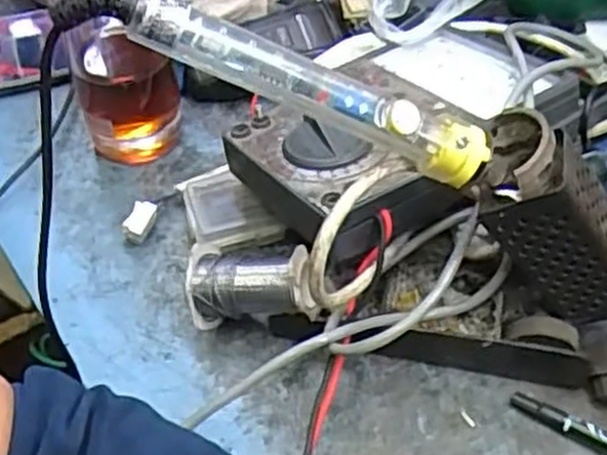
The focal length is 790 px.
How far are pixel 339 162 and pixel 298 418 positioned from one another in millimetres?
128

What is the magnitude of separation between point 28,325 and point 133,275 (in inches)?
4.75

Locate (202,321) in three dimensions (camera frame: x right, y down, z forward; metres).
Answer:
(-0.052, 0.048, 0.408)

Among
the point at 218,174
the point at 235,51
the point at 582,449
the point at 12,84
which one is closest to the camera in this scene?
the point at 235,51

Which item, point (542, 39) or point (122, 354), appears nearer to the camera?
point (122, 354)

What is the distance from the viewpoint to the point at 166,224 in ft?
1.53

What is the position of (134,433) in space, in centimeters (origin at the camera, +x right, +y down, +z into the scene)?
(-6.6, 8.1, 31.3)

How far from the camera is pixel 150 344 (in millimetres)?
418

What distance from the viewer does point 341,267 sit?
1.243 ft

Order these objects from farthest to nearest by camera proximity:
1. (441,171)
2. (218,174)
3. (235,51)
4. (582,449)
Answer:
(218,174)
(582,449)
(441,171)
(235,51)

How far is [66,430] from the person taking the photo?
302 mm

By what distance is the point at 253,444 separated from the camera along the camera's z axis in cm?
38.4

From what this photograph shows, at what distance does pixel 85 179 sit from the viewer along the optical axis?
489 millimetres

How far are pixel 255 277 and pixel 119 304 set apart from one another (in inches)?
3.43

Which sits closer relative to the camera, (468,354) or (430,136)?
(430,136)

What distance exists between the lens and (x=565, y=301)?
1.200ft

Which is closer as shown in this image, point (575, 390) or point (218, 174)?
point (575, 390)

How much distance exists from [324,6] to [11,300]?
0.956 feet

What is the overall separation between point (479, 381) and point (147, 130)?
0.25m

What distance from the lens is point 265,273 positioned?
0.39 meters

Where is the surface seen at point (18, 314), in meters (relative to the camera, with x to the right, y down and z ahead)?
(-0.187, 0.057, 0.525)

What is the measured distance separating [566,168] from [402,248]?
0.366 ft

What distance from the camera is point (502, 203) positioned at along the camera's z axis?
326 mm
